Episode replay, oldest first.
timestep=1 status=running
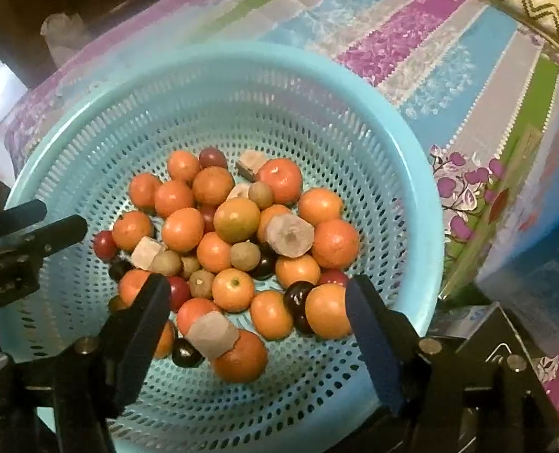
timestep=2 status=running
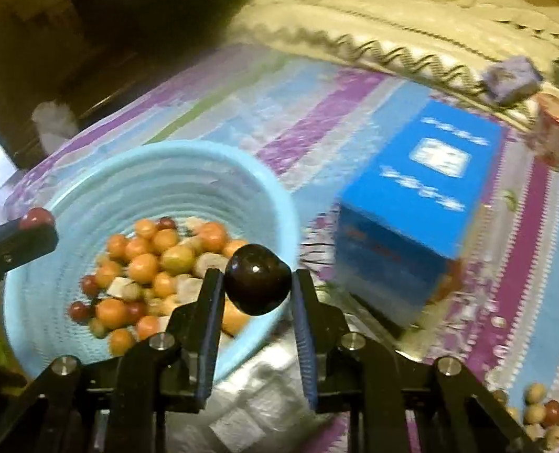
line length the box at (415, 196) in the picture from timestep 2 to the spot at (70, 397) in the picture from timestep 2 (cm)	19.9
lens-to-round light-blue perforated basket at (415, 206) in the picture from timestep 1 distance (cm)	17.8
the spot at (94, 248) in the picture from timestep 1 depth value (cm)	28.4
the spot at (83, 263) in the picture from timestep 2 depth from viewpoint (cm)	39.6
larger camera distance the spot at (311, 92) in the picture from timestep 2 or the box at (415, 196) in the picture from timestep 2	spot at (311, 92) in the picture from timestep 2
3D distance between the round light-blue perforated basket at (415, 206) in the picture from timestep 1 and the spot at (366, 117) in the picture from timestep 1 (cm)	7.8
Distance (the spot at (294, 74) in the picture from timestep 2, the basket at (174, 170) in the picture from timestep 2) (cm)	43.9
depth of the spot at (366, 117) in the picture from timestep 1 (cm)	21.5
